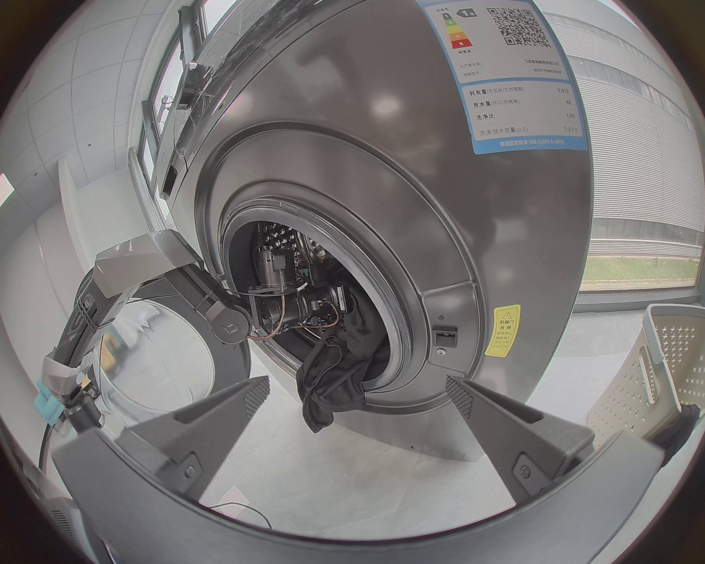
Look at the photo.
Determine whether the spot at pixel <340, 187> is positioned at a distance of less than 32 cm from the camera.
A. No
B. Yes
B.

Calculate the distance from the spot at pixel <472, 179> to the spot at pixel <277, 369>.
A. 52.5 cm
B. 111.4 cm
A.

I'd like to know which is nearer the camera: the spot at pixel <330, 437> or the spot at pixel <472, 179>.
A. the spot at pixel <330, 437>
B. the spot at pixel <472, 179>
B.

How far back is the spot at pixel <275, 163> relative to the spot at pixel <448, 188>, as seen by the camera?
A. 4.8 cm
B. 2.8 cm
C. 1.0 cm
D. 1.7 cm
A.

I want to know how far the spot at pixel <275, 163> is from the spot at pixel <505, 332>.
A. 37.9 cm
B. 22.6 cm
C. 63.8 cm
B.

